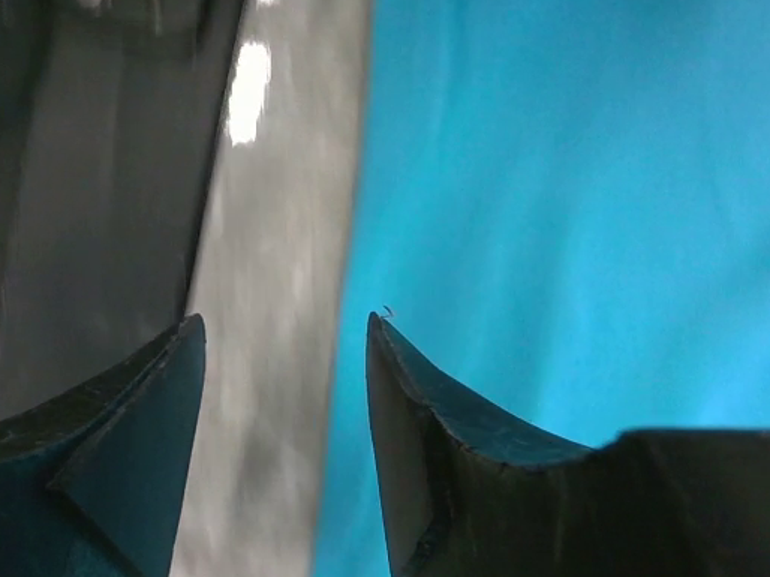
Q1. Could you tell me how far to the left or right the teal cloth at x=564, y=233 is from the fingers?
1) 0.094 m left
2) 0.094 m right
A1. 2

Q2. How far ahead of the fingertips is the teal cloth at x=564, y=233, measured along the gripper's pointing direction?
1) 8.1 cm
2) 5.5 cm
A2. 2

